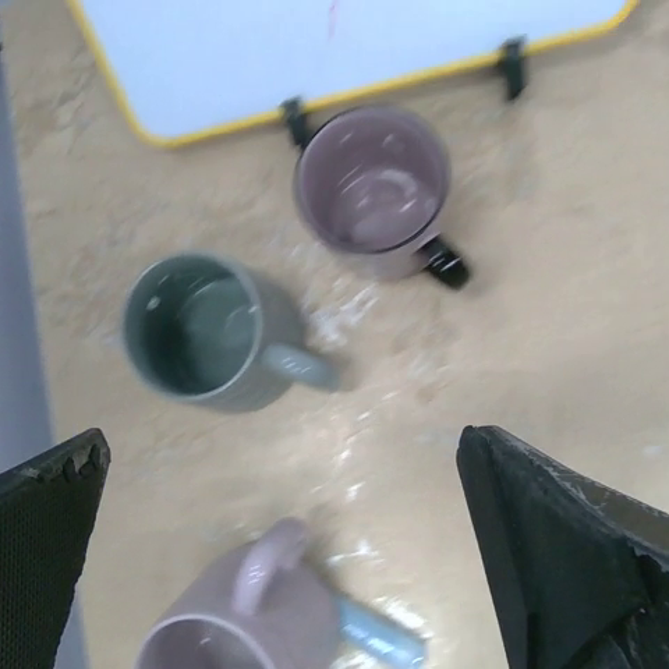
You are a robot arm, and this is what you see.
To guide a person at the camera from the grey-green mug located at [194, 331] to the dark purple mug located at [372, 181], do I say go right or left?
right
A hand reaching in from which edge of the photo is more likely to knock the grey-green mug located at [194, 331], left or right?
left
